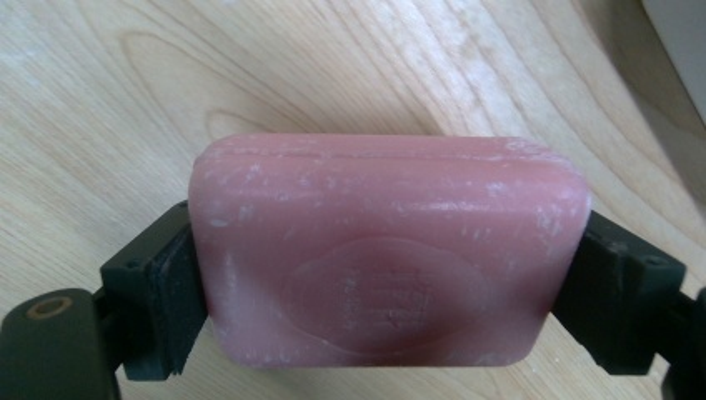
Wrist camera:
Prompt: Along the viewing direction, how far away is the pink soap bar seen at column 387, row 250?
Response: about 6.5 cm

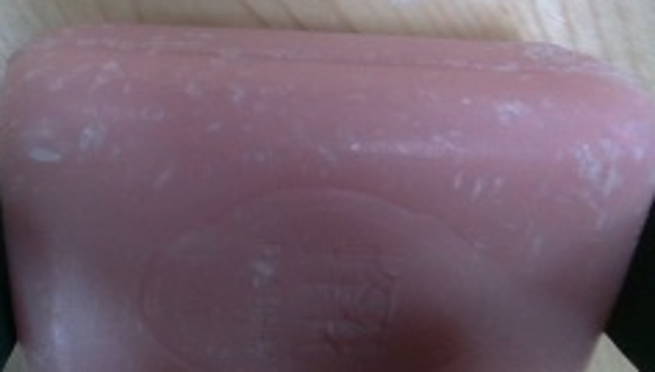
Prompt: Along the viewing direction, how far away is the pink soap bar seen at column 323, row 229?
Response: about 6.6 cm

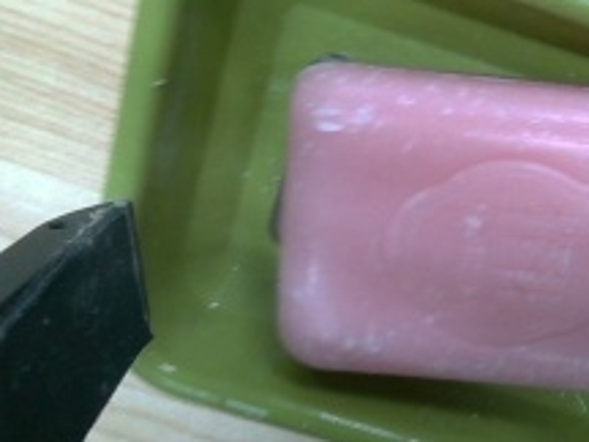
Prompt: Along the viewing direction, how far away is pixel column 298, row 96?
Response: about 8.4 cm

